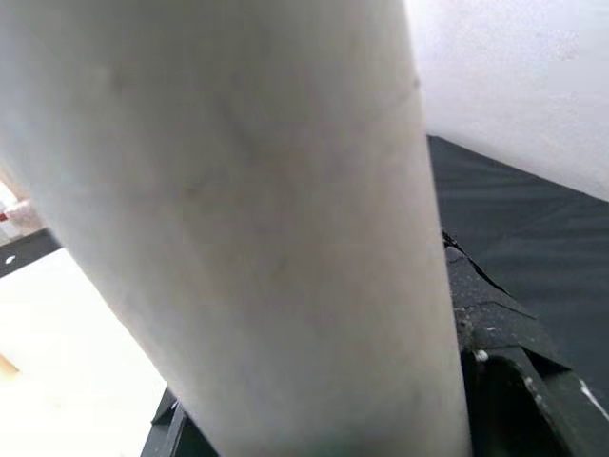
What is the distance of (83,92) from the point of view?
0.041m

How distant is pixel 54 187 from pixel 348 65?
0.039m

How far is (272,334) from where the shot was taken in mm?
54

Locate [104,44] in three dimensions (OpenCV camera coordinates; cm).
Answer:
(-2.1, -1.9, 4.0)

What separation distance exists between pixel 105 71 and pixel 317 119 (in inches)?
0.92

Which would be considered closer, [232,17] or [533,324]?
[232,17]

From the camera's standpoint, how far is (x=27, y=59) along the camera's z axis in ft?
0.131

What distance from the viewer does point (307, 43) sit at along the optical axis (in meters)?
0.043

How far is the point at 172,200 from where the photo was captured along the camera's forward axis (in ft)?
0.151

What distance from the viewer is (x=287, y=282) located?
0.051 meters

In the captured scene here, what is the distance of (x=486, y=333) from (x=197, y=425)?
49 millimetres

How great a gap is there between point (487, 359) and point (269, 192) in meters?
0.042

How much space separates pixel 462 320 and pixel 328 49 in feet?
0.152

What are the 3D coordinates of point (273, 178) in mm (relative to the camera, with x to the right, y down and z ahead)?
(-4, -5, 46)

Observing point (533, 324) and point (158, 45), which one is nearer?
point (158, 45)

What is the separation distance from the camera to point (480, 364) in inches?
2.31

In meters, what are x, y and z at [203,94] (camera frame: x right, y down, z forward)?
(-0.011, -0.014, 0.042)

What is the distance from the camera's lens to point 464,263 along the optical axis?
0.251 feet

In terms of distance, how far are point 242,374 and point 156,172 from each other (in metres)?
0.032

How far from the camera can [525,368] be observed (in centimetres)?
5.7
